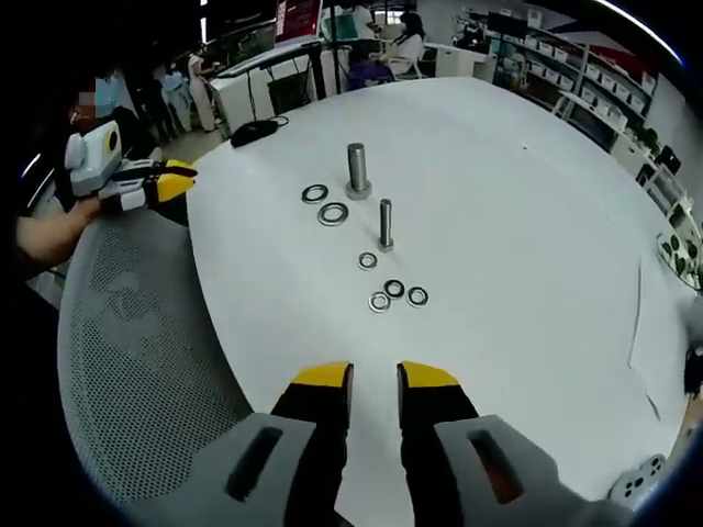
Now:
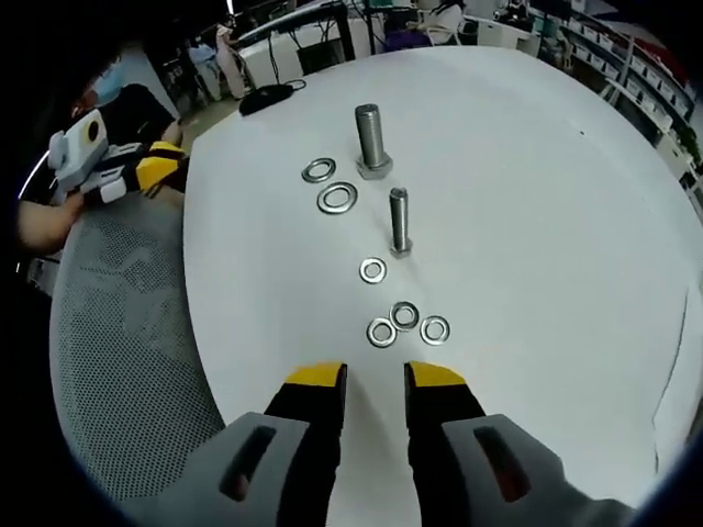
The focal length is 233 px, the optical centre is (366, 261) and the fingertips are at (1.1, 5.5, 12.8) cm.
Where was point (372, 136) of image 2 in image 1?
[359, 167]
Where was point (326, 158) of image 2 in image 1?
[319, 185]
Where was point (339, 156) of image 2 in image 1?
[330, 183]
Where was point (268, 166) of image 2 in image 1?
[269, 191]
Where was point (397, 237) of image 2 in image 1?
[383, 236]
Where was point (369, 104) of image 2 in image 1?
[356, 143]
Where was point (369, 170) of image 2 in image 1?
[356, 193]
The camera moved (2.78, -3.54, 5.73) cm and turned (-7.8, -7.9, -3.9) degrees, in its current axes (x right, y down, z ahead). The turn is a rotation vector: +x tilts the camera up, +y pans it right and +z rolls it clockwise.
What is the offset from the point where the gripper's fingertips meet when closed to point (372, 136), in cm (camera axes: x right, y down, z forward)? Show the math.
In image 1: (359, 167)
Lens distortion: small
Without the rotation = (359, 167) rotated by (7.8, 7.9, 3.9) degrees = (400, 128)
Parallax in x = 400 - 372 = 28 px
Pixels from centre = 400 - 366 = 34 px
Depth = (focal length * move right - pixels from centre * move ahead) / parallax = (233 * 2.78 - 34 * 5.73) / 28 = (647.74 - 194.82) / 28 = 452.92 / 28 = 16.2 cm
Right of the camera ≈ 0.5 cm
Down from the camera ≈ -9.7 cm
From the fingertips = (right, down, depth) - fingertips = (0.5, -9.7, 16.2) - (1.1, 5.5, 12.8) = (-0.6, -15.2, 3.4) cm
Would closing now pinch that exact spot? no
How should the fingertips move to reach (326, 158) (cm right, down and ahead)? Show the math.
In image 1: (319, 185)
Lens distortion: small
Without the rotation = (319, 185) rotated by (7.8, 7.9, 3.9) degrees = (357, 148)
Parallax in x = 357 - 326 = 31 px
Pixels from centre = 357 - 366 = -9 px
Depth = (focal length * move right - pixels from centre * move ahead) / parallax = (233 * 2.78 - (-9) * 5.73) / 31 = (647.74 - (-51.57)) / 31 = 699.31 / 31 = 22.6 cm
Right of the camera ≈ -4.2 cm
Down from the camera ≈ -10.9 cm
From the fingertips = (right, down, depth) - fingertips = (-4.2, -10.9, 22.6) - (1.1, 5.5, 12.8) = (-5.3, -16.4, 9.8) cm
Would closing now pinch that exact spot? no
